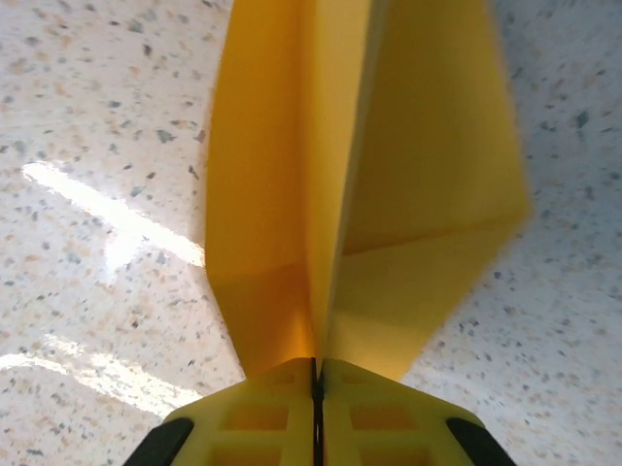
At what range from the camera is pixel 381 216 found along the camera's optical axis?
11.1 cm

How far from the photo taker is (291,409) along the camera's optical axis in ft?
0.22

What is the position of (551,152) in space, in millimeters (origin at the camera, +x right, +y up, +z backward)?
(65, 23, -102)

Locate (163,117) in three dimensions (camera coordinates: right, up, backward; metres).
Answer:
(-0.039, 0.032, -0.101)

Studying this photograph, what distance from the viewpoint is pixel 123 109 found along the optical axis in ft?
0.33

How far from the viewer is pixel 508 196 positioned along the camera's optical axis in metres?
0.11

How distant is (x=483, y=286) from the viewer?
116 mm

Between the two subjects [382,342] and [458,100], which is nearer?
[458,100]

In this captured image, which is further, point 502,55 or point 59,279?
point 59,279

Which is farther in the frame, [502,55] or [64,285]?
[64,285]

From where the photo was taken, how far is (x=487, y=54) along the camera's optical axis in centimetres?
9.5

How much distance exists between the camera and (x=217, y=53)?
9.5 centimetres

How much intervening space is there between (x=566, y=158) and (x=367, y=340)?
78 mm

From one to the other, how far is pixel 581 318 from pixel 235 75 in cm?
12.7

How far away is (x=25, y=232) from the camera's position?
0.11 m

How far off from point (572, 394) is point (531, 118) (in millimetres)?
96

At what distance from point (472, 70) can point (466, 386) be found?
100mm

